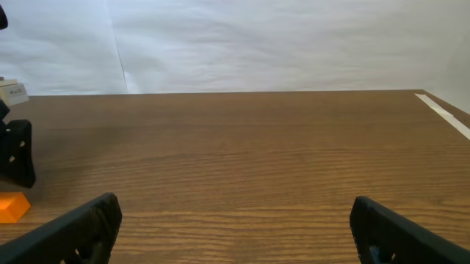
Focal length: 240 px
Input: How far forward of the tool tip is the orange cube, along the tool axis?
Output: Roughly 136 mm.
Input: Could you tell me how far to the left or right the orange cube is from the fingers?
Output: 272 mm to the left.
